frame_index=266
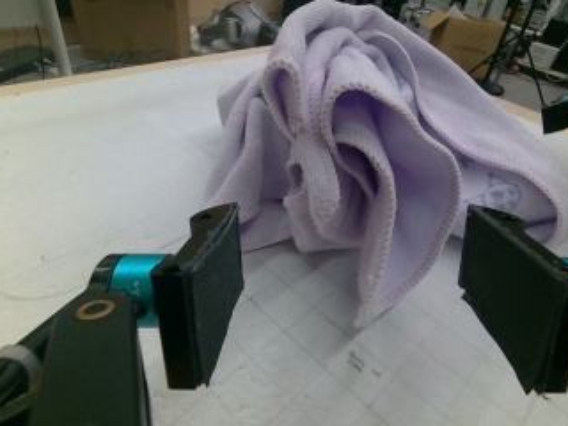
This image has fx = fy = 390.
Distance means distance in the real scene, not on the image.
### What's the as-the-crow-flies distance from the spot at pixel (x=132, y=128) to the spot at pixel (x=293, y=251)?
174 millimetres

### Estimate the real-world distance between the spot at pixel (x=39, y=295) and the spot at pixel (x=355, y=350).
140 millimetres

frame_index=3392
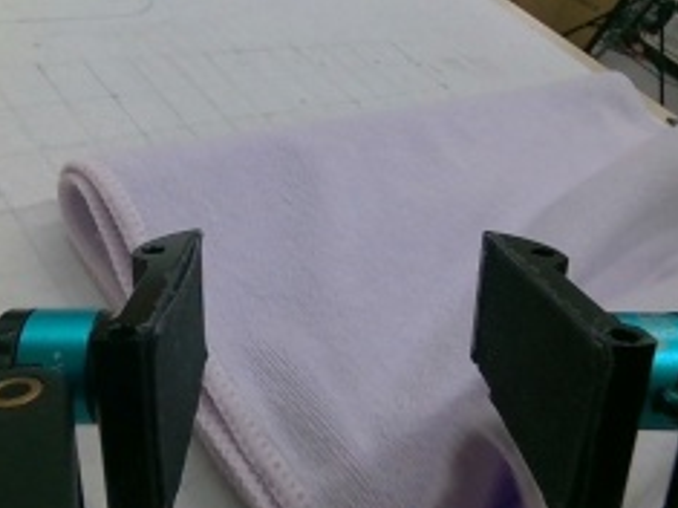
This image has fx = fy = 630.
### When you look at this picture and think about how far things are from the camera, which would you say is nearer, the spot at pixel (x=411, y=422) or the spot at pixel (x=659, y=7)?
the spot at pixel (x=411, y=422)

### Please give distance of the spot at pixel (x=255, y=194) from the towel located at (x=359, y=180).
52 millimetres

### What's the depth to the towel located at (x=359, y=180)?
251 millimetres

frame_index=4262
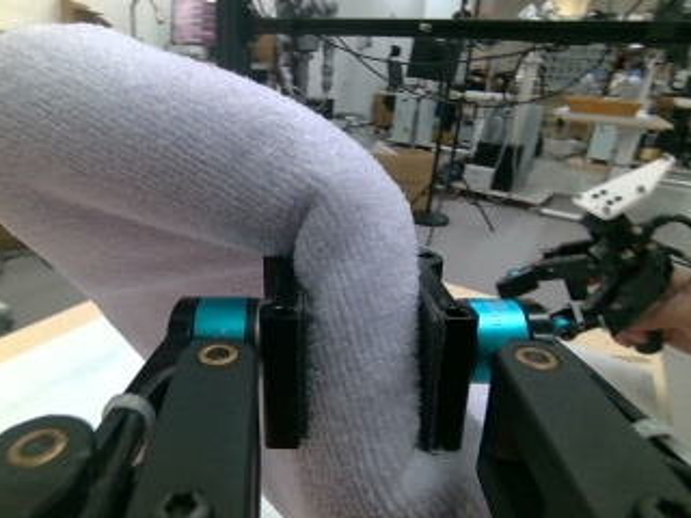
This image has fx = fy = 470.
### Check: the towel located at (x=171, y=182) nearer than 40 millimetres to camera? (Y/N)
N

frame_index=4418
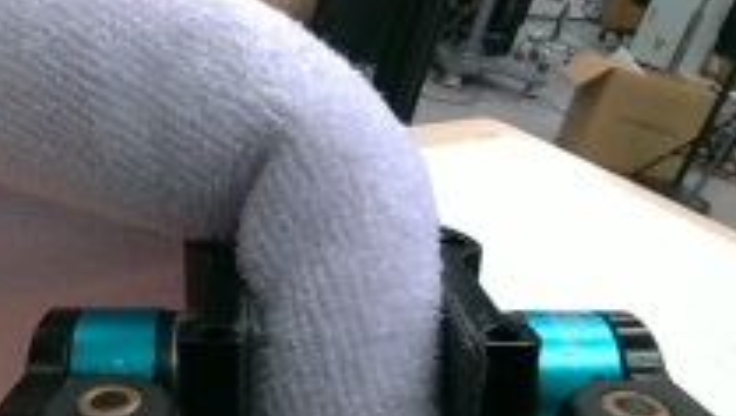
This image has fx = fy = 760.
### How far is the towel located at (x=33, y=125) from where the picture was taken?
80 millimetres

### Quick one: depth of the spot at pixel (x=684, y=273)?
593 millimetres

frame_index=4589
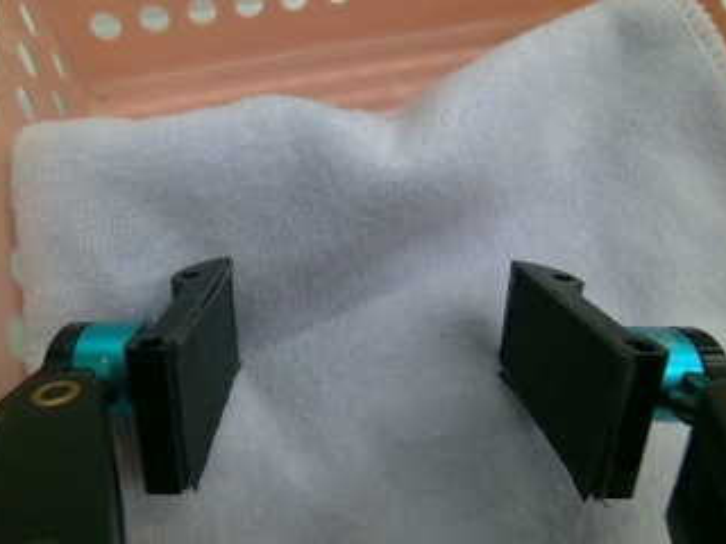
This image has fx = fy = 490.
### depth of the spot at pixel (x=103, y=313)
93 millimetres

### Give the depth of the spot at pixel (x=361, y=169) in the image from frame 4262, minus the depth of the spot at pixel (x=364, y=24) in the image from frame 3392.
-302 millimetres

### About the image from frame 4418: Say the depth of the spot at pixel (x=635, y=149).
3063 millimetres

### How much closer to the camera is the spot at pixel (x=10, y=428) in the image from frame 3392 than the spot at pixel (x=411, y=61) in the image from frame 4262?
3341 millimetres

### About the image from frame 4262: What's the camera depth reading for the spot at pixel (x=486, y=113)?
3512 millimetres

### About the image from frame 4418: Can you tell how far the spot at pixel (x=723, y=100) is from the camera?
2974 millimetres

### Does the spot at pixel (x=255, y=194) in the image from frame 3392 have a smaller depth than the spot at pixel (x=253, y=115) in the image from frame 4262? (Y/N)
N

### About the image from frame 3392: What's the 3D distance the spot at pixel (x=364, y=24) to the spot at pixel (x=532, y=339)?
336 millimetres

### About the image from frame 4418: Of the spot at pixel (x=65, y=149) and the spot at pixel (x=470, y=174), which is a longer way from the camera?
the spot at pixel (x=470, y=174)

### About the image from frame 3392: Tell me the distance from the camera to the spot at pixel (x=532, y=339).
91 millimetres

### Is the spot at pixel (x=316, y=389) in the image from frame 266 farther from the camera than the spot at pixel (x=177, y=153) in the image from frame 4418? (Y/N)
Y

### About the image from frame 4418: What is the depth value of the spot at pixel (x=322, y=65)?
89 millimetres

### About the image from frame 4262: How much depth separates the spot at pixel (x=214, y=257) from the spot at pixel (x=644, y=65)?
3129 millimetres

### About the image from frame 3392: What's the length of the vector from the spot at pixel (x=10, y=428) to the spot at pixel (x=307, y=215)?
168 millimetres

